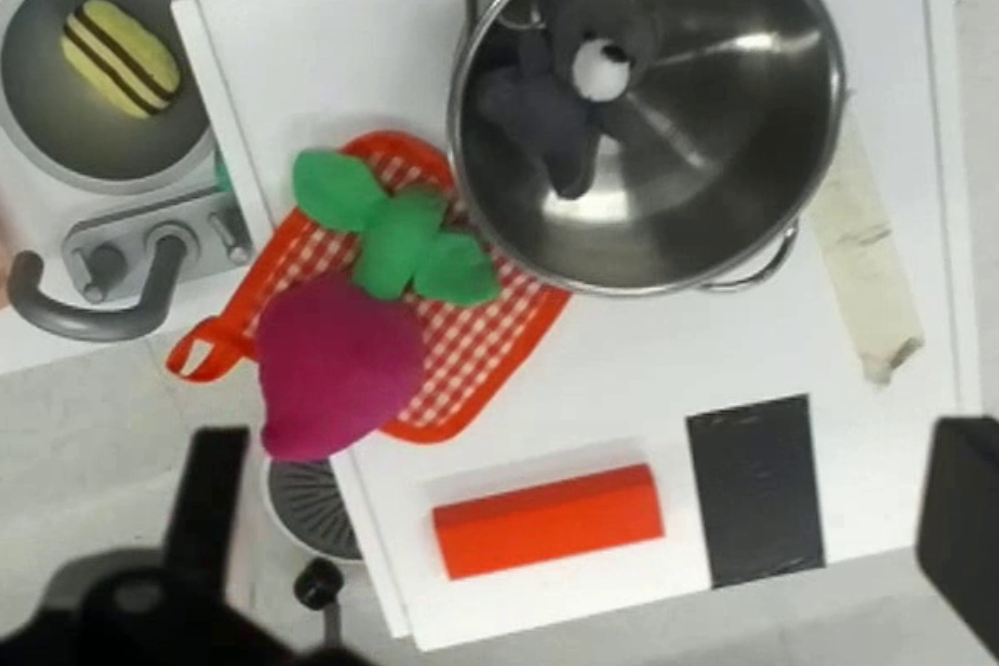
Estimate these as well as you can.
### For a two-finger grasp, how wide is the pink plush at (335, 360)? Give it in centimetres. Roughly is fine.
about 6 centimetres

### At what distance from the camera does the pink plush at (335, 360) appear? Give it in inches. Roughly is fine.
about 17 inches

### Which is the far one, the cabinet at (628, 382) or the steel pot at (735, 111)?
the cabinet

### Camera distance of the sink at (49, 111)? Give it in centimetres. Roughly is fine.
about 82 centimetres

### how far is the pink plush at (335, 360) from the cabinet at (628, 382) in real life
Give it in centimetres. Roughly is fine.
about 13 centimetres

